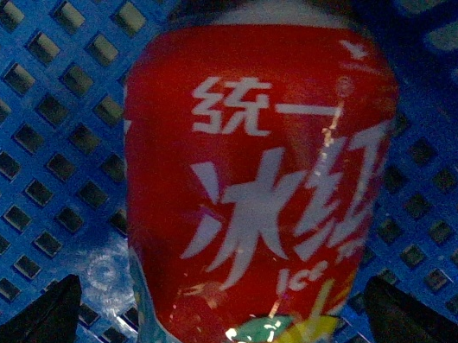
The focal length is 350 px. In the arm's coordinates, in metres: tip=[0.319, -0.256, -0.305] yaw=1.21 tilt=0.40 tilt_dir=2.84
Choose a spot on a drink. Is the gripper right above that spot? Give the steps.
Drink: pixel (261, 172)
Where the gripper would land: (218, 288)
Error right in the image ≈ 0.004 m
Error up in the image ≈ 0.035 m
Image right, in the arm's axes = (cos(yaw), sin(yaw)) = (cos(1.21), sin(1.21)) = (0.353, 0.936)
Image up, in the arm's axes = (-sin(yaw), cos(yaw)) = (-0.936, 0.353)
Move = error right × image right + error up × image up = 0.004 × (0.353, 0.936) + 0.035 × (-0.936, 0.353) = (-0.031, 0.016) m
New position = tip + move = (0.319, -0.256) + (-0.031, 0.016) = (0.288, -0.240) m
Length of the move = √((-0.031)² + 0.016²) = 0.035 m
Lined up (within 0.02 m)? 0.035 ≥ 0.02, so no
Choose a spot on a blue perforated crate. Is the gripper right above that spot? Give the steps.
Blue perforated crate: pixel (2, 130)
Where the gripper would land: (218, 288)
Error right in the image ≈ -0.074 m
Error up in the image ≈ 0.047 m
Image right, in the arm's axes = (cos(yaw), sin(yaw)) = (cos(1.21), sin(1.21)) = (0.353, 0.936)
Image up, in the arm's axes = (-sin(yaw), cos(yaw)) = (-0.936, 0.353)
Move = error right × image right + error up × image up = -0.074 × (0.353, 0.936) + 0.047 × (-0.936, 0.353) = (-0.070, -0.053) m
New position = tip + move = (0.319, -0.256) + (-0.070, -0.053) = (0.249, -0.309) m
Length of the move = √((-0.070)² + (-0.053)²) = 0.088 m
Lined up (within 0.02 m)? 0.088 ≥ 0.02, so no
